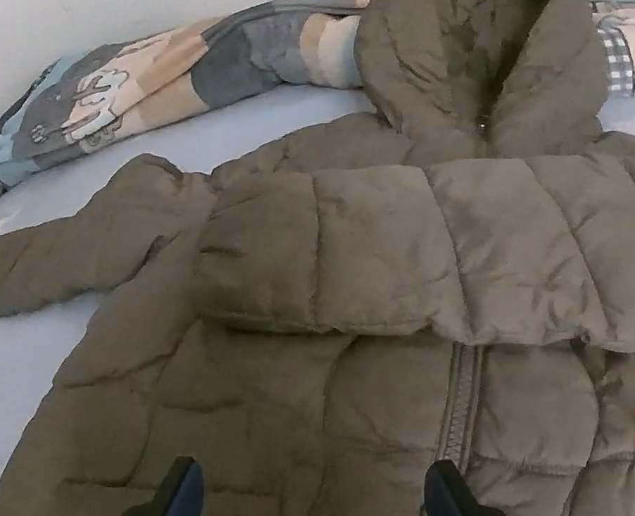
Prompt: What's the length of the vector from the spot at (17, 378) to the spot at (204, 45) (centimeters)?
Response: around 53 centimeters

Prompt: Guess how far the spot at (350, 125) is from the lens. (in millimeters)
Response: around 382 millimeters

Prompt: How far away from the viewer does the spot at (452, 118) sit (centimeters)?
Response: around 37 centimeters

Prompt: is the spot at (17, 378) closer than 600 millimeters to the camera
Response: yes

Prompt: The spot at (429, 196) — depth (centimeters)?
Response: around 21 centimeters

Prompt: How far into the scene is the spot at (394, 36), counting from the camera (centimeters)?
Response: around 35 centimeters

